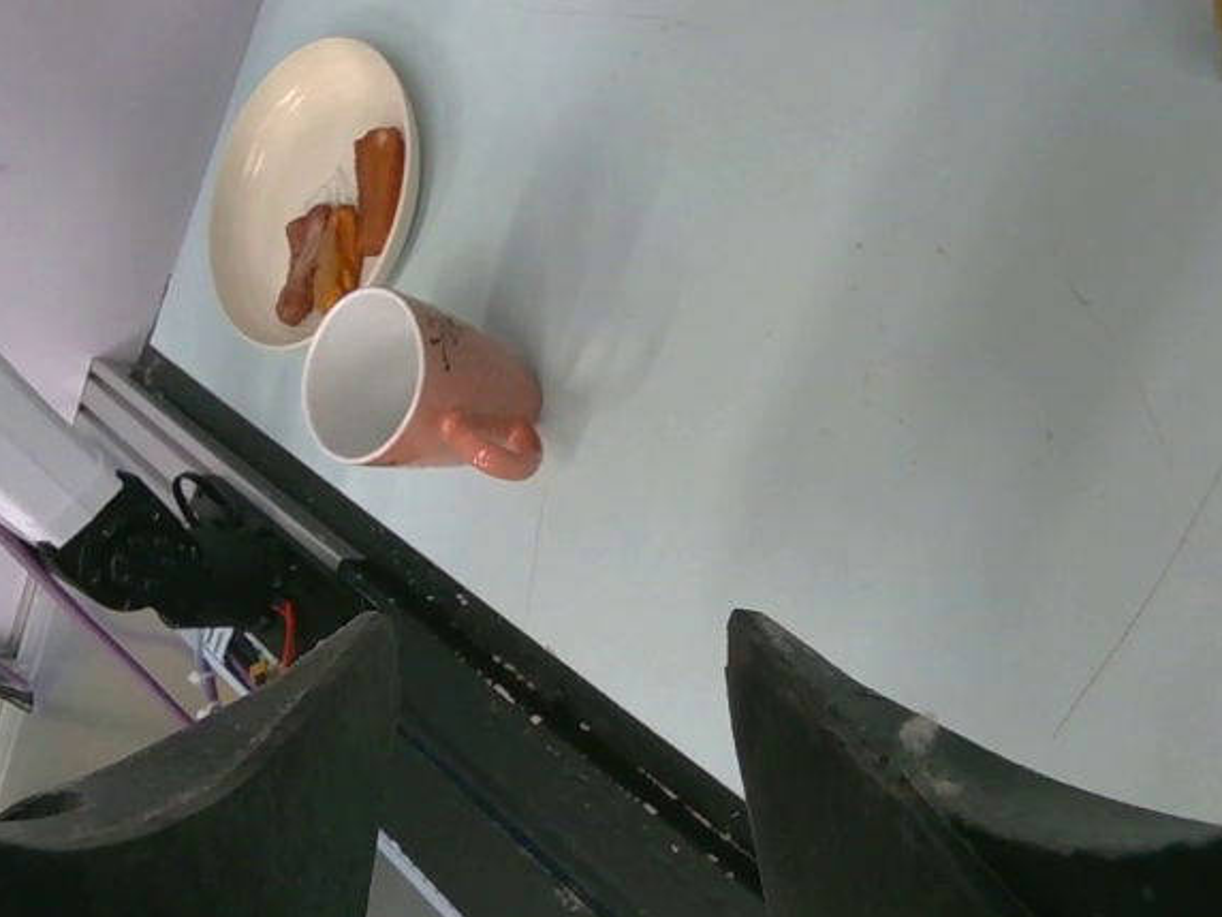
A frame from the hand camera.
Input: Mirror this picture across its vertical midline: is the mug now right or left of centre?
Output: Right
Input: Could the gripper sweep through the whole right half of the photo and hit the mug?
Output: No
